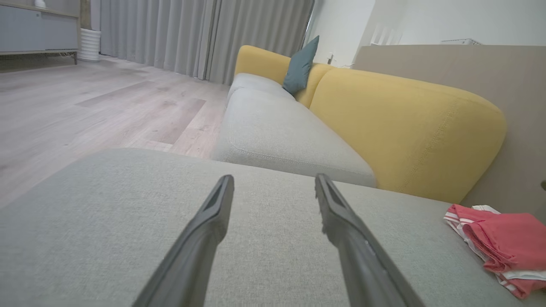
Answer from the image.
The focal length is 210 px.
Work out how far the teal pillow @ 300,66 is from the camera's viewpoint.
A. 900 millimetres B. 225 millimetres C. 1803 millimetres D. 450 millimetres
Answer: C
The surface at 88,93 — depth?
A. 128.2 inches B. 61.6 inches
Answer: B
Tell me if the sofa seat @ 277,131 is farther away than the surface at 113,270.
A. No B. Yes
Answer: B
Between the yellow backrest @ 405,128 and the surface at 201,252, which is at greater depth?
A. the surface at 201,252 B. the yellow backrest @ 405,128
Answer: B
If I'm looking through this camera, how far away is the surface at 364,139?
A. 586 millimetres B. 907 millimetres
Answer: B
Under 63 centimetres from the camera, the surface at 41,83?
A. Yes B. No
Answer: B
